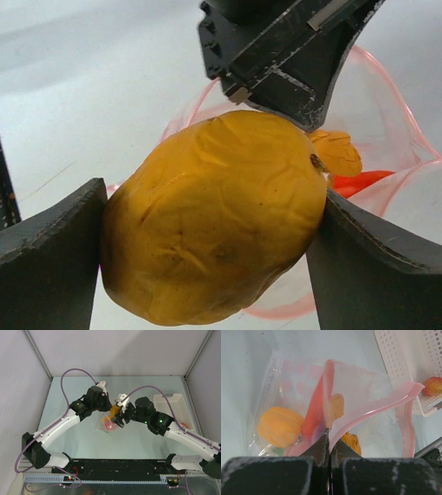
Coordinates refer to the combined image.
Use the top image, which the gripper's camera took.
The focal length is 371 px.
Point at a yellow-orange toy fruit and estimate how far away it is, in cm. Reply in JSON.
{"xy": [218, 211], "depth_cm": 10.1}
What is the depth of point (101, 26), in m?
0.506
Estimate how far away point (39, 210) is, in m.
0.413
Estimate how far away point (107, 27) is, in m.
0.506
